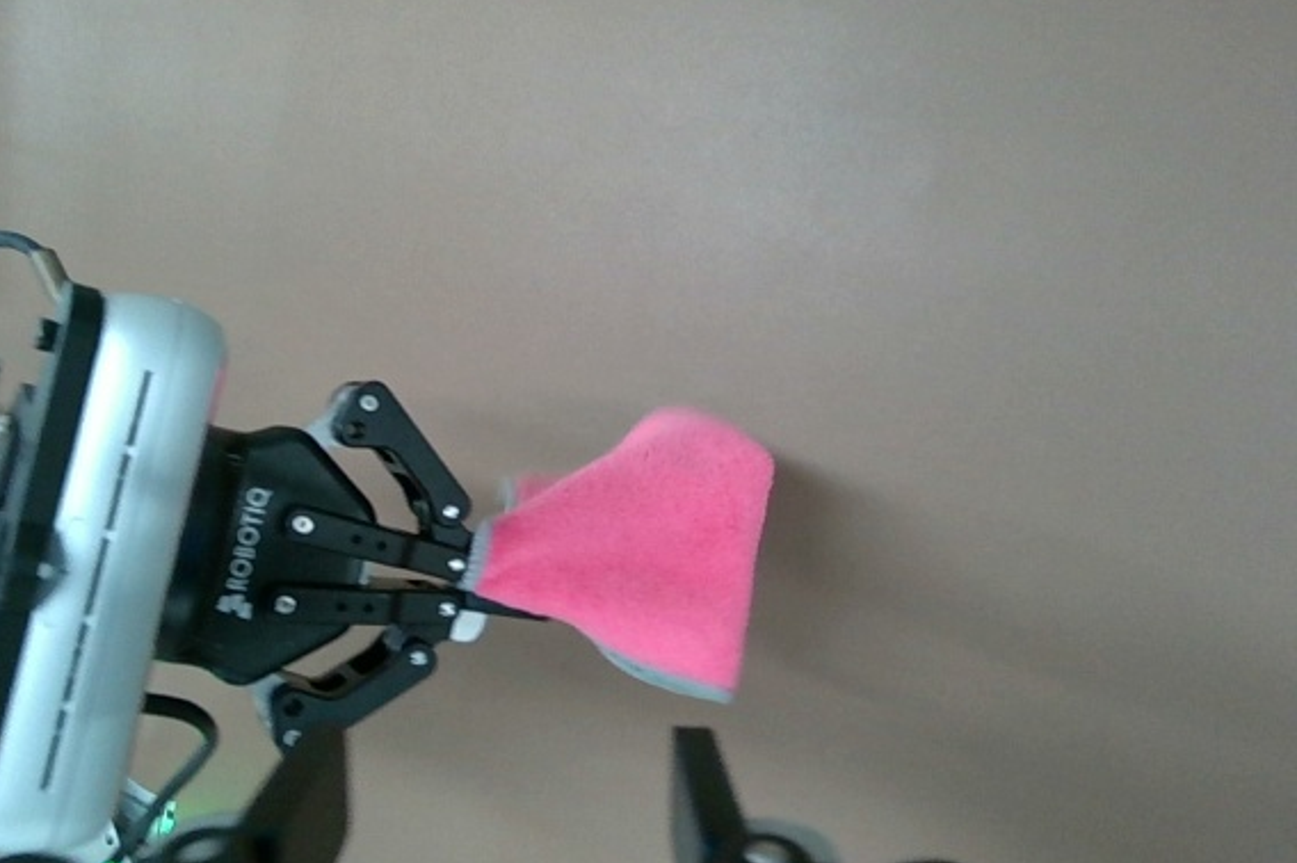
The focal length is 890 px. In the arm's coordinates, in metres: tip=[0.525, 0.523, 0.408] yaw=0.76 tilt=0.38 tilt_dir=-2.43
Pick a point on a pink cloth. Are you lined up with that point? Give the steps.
Pink cloth: at (656, 546)
Going straight down, the gripper lands at: (730, 545)
Error right in the picture ≈ -0.024 m
Error up in the picture ≈ 0.002 m
Picture right, in the arm's axes = (cos(yaw), sin(yaw)) = (cos(0.76), sin(0.76)) = (0.725, 0.689)
Picture up, in the arm's axes = (-sin(yaw), cos(yaw)) = (-0.689, 0.725)
Move = error right × picture right + error up × picture up = -0.024 × (0.725, 0.689) + 0.002 × (-0.689, 0.725) = (-0.019, -0.015) m
Target = tip + move = (0.525, 0.523) + (-0.019, -0.015) = (0.506, 0.508) m
Length of the move = √((-0.019)² + (-0.015)²) = 0.024 m
Lined up (within 0.02 m)? 0.024 ≥ 0.02, so no
